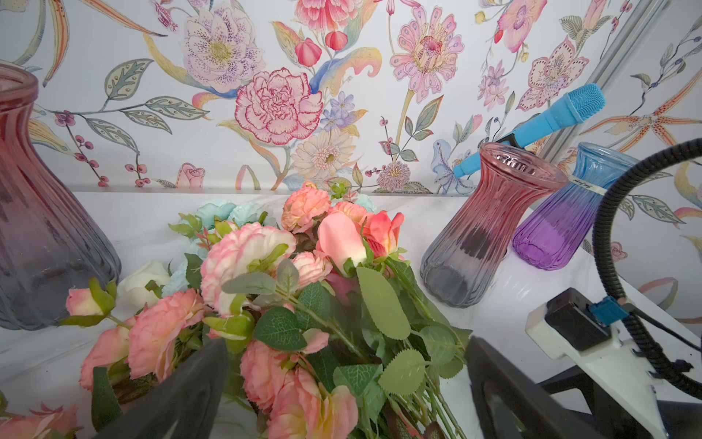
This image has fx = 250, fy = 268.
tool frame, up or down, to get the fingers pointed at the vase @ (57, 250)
down
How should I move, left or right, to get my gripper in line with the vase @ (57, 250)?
left
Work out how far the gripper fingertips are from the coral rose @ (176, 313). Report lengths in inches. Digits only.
7.1
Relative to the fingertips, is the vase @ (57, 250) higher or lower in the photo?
higher
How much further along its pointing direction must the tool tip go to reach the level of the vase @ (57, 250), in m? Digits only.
0.131
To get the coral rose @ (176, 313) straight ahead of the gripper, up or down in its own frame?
down
